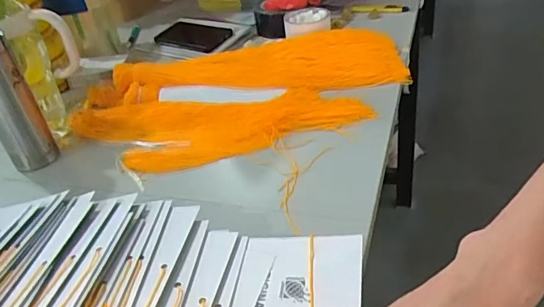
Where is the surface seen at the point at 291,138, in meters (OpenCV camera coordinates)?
(0.026, -0.019, 0.626)

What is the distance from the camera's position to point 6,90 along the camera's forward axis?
60.2 cm

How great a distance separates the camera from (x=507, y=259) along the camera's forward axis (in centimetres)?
28.0

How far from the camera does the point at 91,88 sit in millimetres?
801

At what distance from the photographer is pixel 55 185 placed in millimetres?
616

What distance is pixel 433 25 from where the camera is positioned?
232.5 cm

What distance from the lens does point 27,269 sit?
40.9 centimetres

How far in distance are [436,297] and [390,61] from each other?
1.684 ft

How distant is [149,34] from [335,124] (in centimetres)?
53.1

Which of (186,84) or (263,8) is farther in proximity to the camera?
(263,8)

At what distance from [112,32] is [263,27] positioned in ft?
1.018

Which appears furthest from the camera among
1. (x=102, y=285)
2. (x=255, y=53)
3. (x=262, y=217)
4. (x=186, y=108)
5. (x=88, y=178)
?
(x=255, y=53)

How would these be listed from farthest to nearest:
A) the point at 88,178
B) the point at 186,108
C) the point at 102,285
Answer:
the point at 186,108 > the point at 88,178 > the point at 102,285

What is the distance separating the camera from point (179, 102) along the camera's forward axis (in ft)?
2.329

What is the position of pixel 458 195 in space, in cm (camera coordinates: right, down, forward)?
(66.8, 15.0, 169.5)

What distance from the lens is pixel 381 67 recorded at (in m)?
0.720

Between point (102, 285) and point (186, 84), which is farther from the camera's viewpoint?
point (186, 84)

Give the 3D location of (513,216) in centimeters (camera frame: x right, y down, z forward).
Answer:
(15.8, 4.1, 30.9)

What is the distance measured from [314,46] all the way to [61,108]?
1.355 feet

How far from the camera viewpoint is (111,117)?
0.727 meters

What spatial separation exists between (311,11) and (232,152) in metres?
0.343

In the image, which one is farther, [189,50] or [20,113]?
[189,50]

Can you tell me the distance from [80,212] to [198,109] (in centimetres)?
27.6
